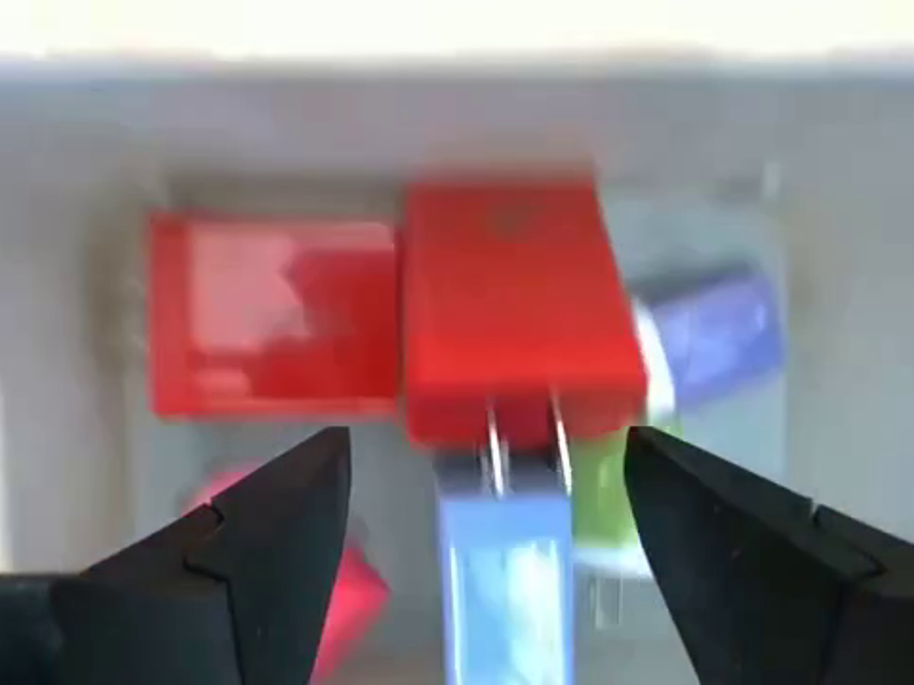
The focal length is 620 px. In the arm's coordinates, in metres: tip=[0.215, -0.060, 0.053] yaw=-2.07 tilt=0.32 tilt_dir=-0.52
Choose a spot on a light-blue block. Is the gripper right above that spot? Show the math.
Light-blue block: pixel (501, 569)
Spot straight below the gripper: (481, 438)
Error right in the picture ≈ 0.004 m
Error up in the picture ≈ -0.025 m
Picture right, in the arm's axes = (cos(yaw), sin(yaw)) = (cos(-2.07), sin(-2.07)) = (-0.479, -0.878)
Picture up, in the arm's axes = (-sin(yaw), cos(yaw)) = (0.878, -0.479)
Move = error right × picture right + error up × picture up = 0.004 × (-0.479, -0.878) + (-0.025) × (0.878, -0.479) = (-0.024, 0.008) m
New position = tip + move = (0.215, -0.060) + (-0.024, 0.008) = (0.191, -0.052) m
Distance to move = √((-0.024)² + 0.008²) = 0.025 m
Lined up (within 0.02 m)? 0.025 ≥ 0.02, so no
